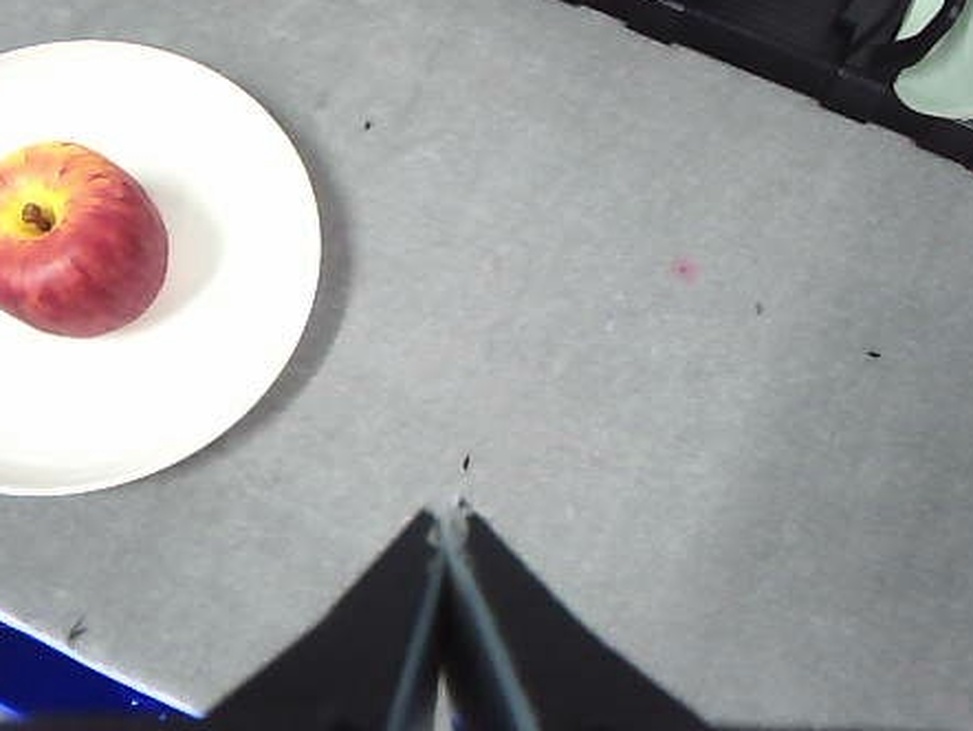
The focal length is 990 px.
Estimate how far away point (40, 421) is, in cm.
39.2
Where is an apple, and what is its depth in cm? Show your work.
Location: (60, 227)
Edge pixels: (17, 315), (117, 165)
Size in the image = √((117 − 17)² + (315 − 165)²) = 180 px
Actual size ≈ 6.6 cm
Distance = focal length × actual size / size in the image = 990 × 6.6 / 180 = 36.3 cm
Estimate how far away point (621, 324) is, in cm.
43.2
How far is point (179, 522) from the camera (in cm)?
39.2
